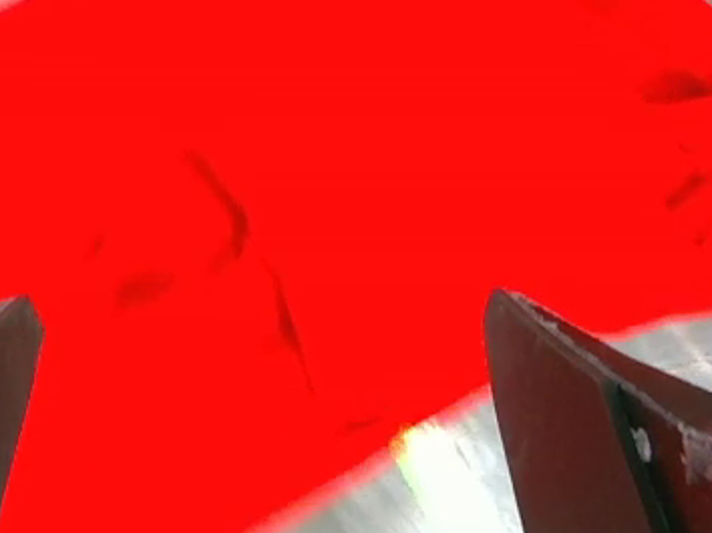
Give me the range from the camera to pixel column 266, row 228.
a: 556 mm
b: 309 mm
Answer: b
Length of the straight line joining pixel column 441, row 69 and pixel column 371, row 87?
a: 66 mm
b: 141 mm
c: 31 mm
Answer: c
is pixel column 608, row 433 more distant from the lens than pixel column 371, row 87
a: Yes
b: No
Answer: b
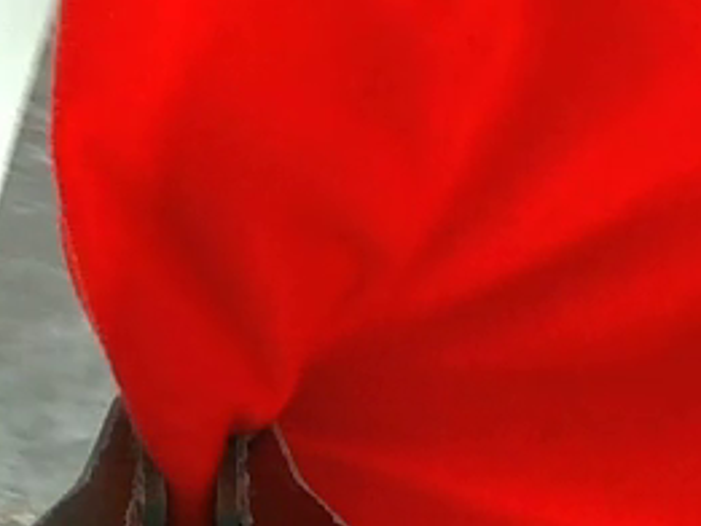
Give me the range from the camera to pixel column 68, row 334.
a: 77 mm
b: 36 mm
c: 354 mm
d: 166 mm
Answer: d
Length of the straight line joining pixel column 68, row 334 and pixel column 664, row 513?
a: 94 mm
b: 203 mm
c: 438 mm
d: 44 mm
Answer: a
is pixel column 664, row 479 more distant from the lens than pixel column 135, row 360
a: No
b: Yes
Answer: b
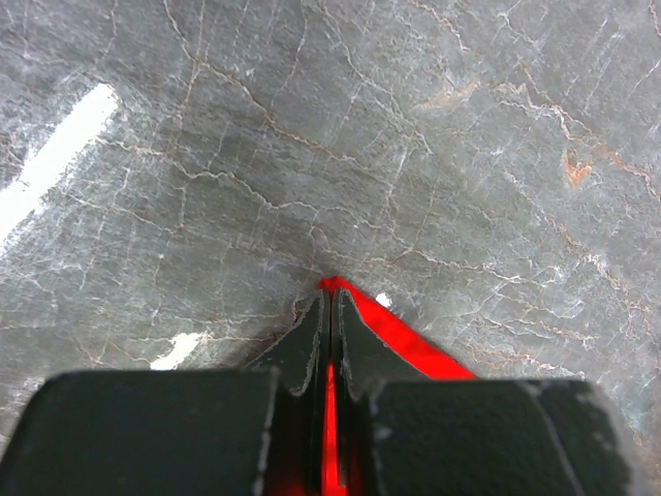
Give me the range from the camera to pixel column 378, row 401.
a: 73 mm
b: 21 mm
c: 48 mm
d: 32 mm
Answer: d
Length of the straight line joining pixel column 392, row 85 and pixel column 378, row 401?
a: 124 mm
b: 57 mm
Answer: a
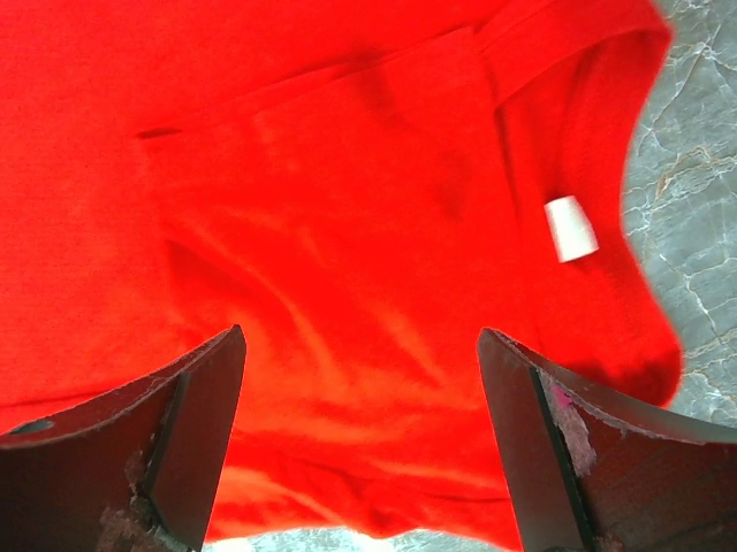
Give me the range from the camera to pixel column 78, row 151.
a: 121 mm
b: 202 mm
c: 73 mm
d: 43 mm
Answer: b
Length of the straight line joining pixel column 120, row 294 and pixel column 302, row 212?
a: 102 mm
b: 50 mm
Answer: a
